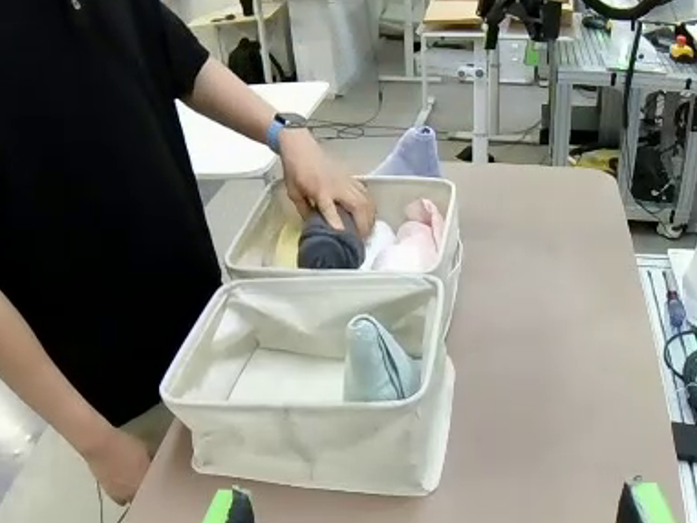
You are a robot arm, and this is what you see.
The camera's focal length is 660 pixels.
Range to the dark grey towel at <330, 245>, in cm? 82.8
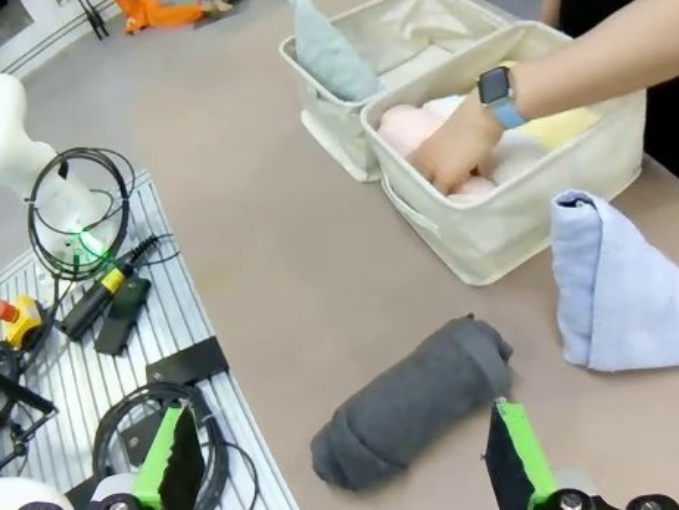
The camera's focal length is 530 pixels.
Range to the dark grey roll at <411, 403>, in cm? 45.7
